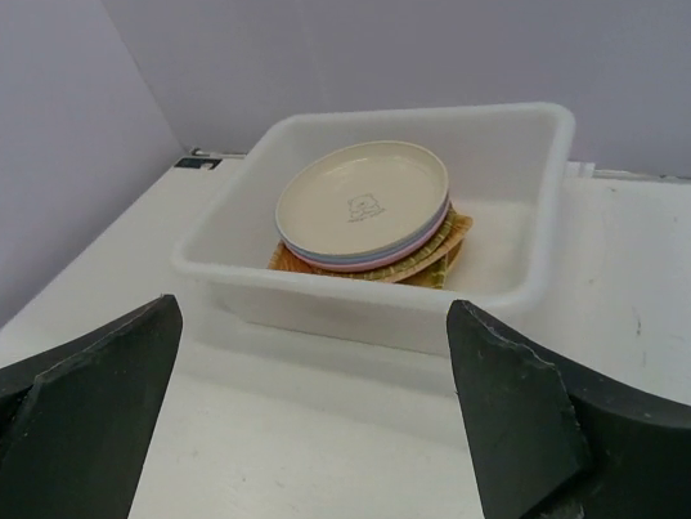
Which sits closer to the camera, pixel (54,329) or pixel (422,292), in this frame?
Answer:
pixel (422,292)
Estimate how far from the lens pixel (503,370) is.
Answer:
0.108 m
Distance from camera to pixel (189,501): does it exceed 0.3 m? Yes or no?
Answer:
yes
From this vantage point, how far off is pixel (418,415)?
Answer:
0.480 m
